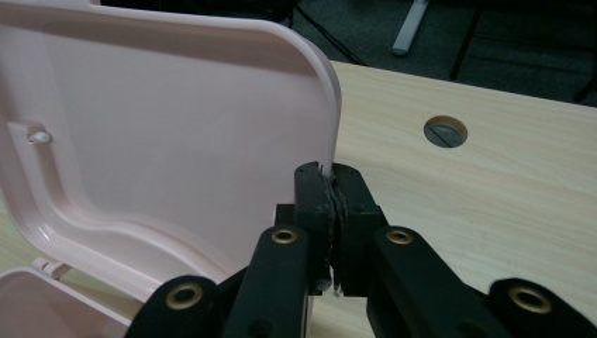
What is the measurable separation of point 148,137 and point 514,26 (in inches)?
66.74

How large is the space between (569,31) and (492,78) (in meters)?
0.439

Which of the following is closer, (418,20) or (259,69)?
(259,69)

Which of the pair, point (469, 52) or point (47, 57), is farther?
point (469, 52)

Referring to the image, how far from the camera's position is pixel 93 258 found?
0.724ft

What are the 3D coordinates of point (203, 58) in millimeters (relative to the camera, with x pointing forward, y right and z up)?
(145, -45, 52)

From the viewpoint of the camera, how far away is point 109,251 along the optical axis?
22.2cm

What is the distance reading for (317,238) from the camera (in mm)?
79

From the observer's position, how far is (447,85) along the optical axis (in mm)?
404

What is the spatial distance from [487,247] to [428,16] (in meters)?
1.494

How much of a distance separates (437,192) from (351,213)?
0.286 m

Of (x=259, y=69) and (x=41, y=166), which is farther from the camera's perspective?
(x=41, y=166)

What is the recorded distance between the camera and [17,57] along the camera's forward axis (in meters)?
0.189

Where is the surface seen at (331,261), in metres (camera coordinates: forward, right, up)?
(0.081, 0.009, -0.025)

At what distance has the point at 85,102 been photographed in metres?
0.193

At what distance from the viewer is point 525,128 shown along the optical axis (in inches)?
13.89

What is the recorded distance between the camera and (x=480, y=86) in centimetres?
120.6

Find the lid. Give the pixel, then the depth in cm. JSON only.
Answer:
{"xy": [175, 141], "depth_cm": 17.9}
